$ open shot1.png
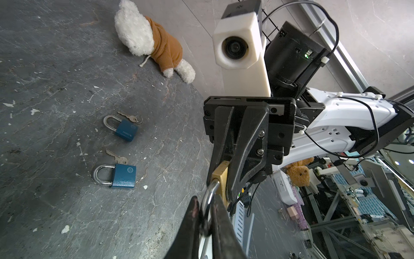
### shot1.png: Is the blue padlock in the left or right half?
left

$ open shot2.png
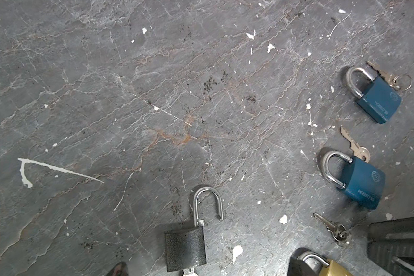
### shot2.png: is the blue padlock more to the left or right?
right

